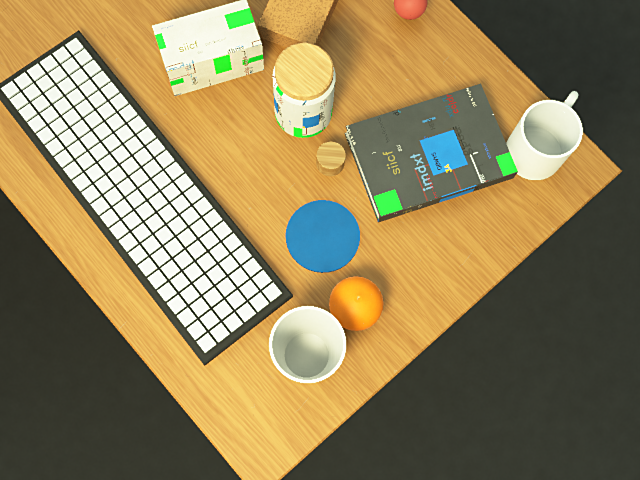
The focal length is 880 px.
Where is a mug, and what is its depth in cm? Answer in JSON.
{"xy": [546, 136], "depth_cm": 109.4}
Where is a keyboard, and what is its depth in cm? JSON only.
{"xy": [143, 197], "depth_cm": 105.0}
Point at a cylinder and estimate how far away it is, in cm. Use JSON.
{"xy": [330, 158], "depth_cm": 105.4}
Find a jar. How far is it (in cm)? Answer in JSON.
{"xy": [303, 89], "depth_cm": 97.2}
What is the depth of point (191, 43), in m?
1.040
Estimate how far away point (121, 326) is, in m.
1.024
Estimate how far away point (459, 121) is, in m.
1.075
